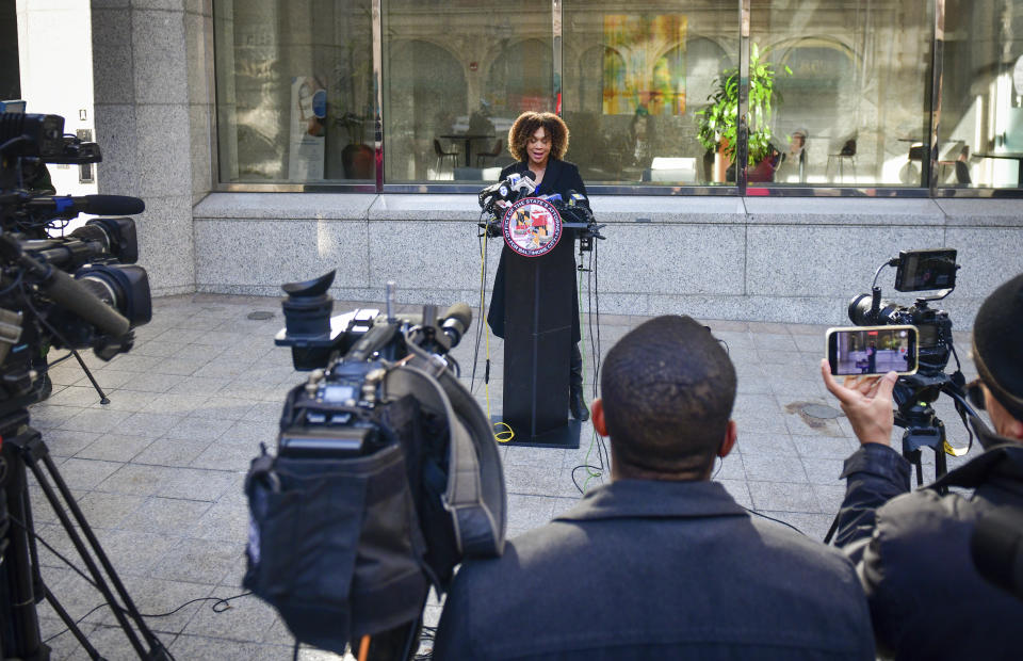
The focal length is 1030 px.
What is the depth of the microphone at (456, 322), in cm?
238.3
